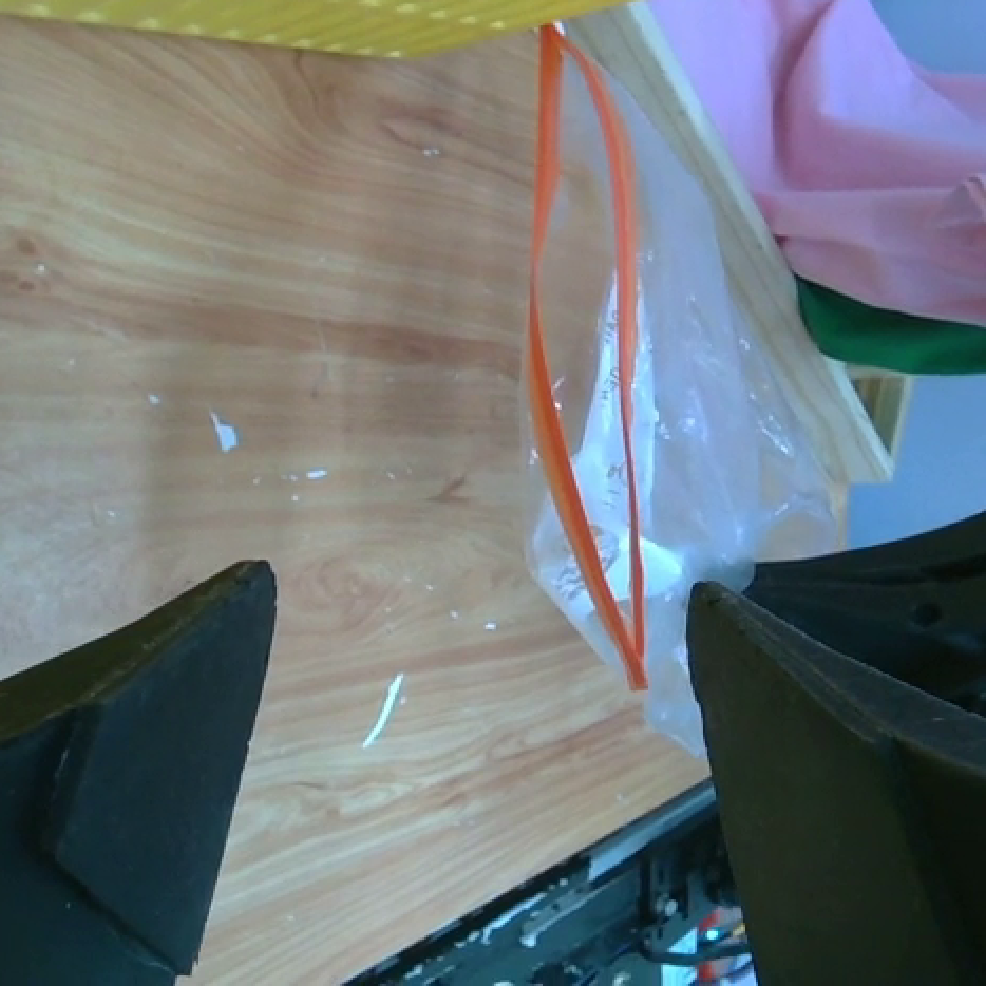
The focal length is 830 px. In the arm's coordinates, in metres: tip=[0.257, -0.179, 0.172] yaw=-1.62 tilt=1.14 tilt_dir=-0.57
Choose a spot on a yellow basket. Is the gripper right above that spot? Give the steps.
Yellow basket: at (343, 13)
Where the gripper would land: (99, 548)
Error right in the image ≈ 0.041 m
Error up in the image ≈ 0.168 m
Image right, in the arm's axes = (cos(yaw), sin(yaw)) = (cos(-1.62), sin(-1.62)) = (-0.049, -0.999)
Image up, in the arm's axes = (-sin(yaw), cos(yaw)) = (0.999, -0.049)
Move = error right · image right + error up · image up = 0.041 · (-0.049, -0.999) + 0.168 · (0.999, -0.049) = (0.166, -0.049) m
New position = tip + move = (0.257, -0.179) + (0.166, -0.049) = (0.423, -0.228) m
Distance to move = √(0.166² + (-0.049)²) = 0.173 m
Lined up (within 0.02 m)? 0.173 ≥ 0.02, so no
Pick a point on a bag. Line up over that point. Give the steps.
Bag: at (670, 467)
Where the gripper would land: (99, 548)
Error right in the image ≈ 0.113 m
Error up in the image ≈ 0.030 m
Image right, in the arm's axes = (cos(yaw), sin(yaw)) = (cos(-1.62), sin(-1.62)) = (-0.049, -0.999)
Image up, in the arm's axes = (-sin(yaw), cos(yaw)) = (0.999, -0.049)
Move = error right · image right + error up · image up = 0.113 · (-0.049, -0.999) + 0.030 · (0.999, -0.049) = (0.024, -0.114) m
New position = tip + move = (0.257, -0.179) + (0.024, -0.114) = (0.281, -0.293) m
Distance to move = √(0.024² + (-0.114)²) = 0.116 m
Lined up to begin with (within 0.02 m)? 0.116 ≥ 0.02, so no
